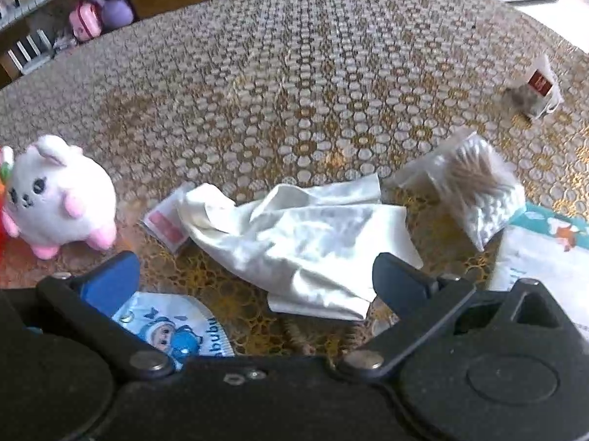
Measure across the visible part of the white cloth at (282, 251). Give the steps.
Physical span ≈ 12.5 cm
Edges: (211, 256), (412, 244)
Apparent span = √((412 − 211)² + (256 − 244)²) = 201 px
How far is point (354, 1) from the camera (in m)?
0.462
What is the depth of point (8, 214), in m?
0.249
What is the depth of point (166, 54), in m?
0.497
